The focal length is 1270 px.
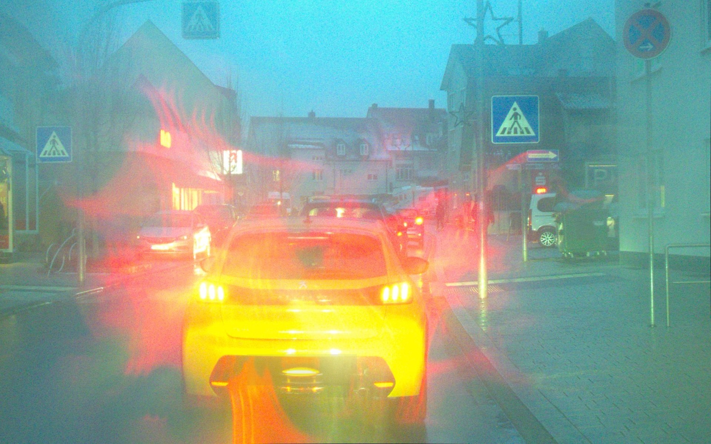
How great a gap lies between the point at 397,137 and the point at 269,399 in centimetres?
1213

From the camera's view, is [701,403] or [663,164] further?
[663,164]

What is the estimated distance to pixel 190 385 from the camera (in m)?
8.20

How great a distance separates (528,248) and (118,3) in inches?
479

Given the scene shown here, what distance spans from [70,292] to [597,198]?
13554 millimetres

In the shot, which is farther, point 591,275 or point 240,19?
point 240,19

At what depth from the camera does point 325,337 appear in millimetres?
8193

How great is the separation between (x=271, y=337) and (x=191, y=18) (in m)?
18.7

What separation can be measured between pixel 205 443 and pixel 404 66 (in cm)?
1238

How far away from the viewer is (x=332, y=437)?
317 inches

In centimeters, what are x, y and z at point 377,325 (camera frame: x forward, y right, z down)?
(824, 16, 69)

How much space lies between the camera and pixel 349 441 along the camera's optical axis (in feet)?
26.4

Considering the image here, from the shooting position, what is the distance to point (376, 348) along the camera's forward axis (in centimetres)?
819

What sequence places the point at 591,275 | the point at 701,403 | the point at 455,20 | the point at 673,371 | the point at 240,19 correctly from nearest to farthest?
1. the point at 701,403
2. the point at 673,371
3. the point at 455,20
4. the point at 591,275
5. the point at 240,19

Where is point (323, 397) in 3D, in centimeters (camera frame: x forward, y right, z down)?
(810, -19, 114)

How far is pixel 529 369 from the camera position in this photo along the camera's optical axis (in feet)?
37.8

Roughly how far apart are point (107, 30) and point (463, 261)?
14.4m

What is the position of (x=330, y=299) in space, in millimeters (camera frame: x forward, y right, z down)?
(8193, -143, 529)

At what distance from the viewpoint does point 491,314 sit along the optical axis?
17.1 meters

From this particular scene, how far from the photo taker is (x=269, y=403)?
8.12 m

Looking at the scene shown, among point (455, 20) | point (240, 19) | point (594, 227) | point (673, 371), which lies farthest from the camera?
point (594, 227)

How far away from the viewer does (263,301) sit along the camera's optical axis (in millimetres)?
8218
